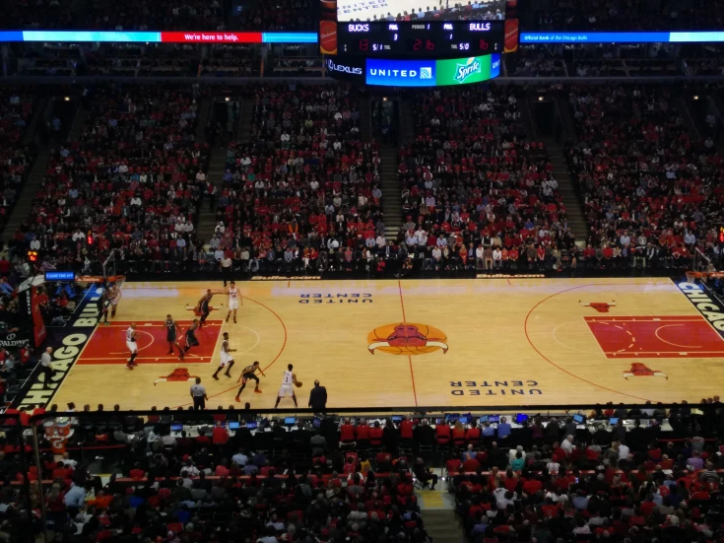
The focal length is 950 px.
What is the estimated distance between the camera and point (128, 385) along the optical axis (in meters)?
27.2

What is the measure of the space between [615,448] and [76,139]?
33008 millimetres

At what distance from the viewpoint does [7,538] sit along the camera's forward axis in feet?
52.8

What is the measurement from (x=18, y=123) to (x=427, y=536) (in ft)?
114

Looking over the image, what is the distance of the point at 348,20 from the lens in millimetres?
32938

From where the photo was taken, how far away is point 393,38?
108 feet

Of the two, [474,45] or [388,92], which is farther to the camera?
[388,92]

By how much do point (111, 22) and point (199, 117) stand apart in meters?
6.66

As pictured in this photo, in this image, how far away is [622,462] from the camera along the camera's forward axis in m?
19.9

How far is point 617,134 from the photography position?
44.4 metres

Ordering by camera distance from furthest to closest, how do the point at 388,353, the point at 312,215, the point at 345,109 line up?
1. the point at 345,109
2. the point at 312,215
3. the point at 388,353

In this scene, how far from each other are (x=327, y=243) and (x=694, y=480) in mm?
21186

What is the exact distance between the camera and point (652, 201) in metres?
39.9

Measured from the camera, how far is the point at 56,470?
64.3 ft

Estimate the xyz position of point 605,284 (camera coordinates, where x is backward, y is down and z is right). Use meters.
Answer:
(-35.52, 0.48, 9.14)

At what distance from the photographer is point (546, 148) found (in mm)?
45772

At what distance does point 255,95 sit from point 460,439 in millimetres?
28614

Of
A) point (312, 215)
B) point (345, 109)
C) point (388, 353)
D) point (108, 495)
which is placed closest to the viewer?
point (108, 495)

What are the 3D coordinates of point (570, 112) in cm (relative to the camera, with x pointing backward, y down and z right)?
(-4752, -797, 1050)

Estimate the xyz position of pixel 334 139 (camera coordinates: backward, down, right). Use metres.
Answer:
(-43.94, -6.13, -1.28)

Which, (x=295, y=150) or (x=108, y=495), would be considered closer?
(x=108, y=495)

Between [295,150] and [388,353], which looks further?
[295,150]

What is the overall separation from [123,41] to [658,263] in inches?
1076
